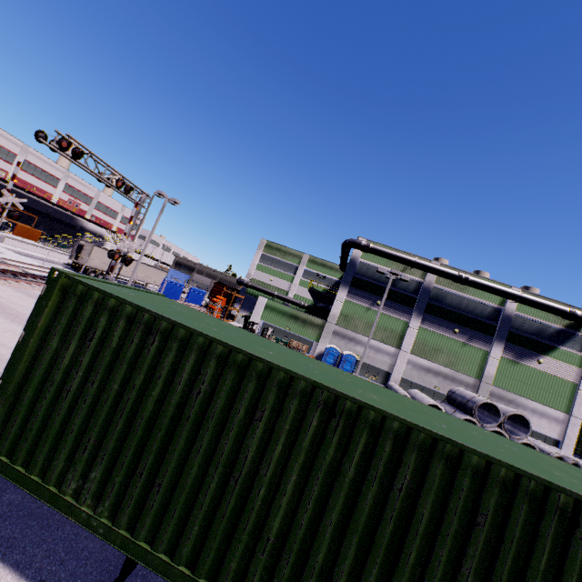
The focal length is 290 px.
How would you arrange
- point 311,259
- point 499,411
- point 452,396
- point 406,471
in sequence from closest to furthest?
1. point 406,471
2. point 499,411
3. point 452,396
4. point 311,259

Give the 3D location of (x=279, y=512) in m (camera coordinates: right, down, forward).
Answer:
(-0.11, 2.21, 2.90)

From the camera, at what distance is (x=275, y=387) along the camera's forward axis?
122 inches

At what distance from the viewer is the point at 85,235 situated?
64.0 m

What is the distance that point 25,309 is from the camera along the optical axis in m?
13.5

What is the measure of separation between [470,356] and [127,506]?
32.8 m

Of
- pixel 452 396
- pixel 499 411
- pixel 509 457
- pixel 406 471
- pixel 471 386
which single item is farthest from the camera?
pixel 471 386

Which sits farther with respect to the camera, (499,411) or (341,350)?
(341,350)

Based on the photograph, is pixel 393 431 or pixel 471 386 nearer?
pixel 393 431

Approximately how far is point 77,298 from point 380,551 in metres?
4.29

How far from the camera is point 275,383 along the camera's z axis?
3084mm

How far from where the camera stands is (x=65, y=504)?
322cm

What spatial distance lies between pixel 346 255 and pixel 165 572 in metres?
34.1

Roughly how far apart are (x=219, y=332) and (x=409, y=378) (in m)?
30.0

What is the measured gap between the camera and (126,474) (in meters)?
3.20

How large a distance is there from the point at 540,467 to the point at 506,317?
105ft

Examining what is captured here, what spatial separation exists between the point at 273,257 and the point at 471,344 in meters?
31.8

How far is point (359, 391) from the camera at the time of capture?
3.49 m

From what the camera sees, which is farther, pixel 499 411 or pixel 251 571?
pixel 499 411

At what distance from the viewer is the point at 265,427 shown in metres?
3.06

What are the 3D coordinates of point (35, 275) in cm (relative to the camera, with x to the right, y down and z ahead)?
(-1808, -106, 2062)

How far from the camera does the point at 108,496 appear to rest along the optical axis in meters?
3.16

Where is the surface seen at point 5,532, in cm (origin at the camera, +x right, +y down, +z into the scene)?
(-390, 329, 396)
